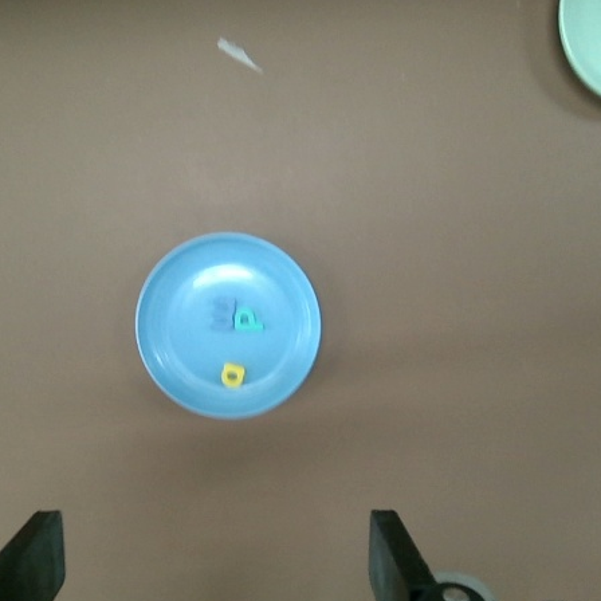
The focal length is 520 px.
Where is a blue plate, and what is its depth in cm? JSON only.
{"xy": [227, 306], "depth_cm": 56.9}
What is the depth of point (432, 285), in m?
0.573
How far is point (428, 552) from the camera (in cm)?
61.0
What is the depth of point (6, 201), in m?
0.560
